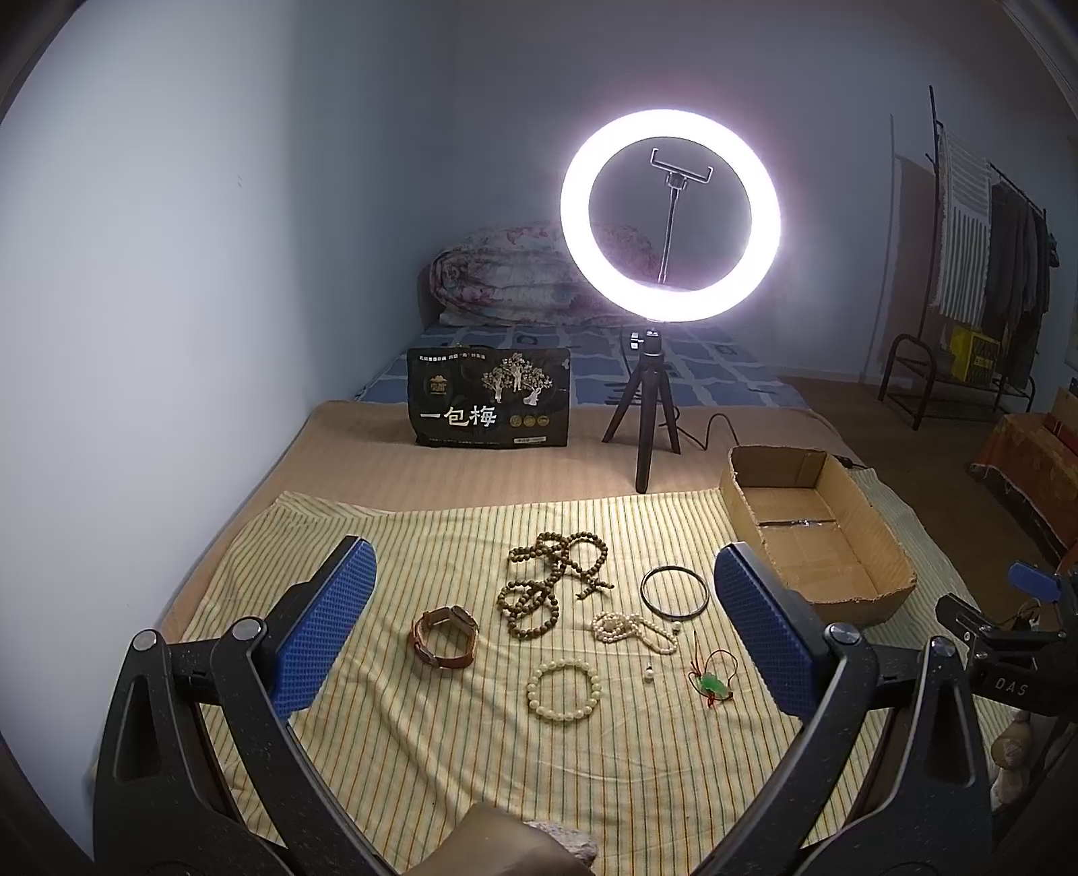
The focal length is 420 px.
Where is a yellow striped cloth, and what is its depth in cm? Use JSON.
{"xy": [430, 754], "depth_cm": 23.0}
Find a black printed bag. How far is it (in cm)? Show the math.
Location: (490, 398)
Edges: (406, 395), (568, 399)
Size in pixels = sqrt((568 - 406)^2 + (399 - 395)^2) = 162 px
Actual size: about 23.7 cm
Distance = focal length * actual size / size in pixels = 420 * 23.7 / 162 = 61.4 cm
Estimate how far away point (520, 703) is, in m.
0.277
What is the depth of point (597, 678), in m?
0.291
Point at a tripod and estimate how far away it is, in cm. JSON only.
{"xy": [650, 418], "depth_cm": 53.0}
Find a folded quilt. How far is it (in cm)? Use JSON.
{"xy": [511, 275], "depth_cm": 121.1}
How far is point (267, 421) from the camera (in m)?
0.539
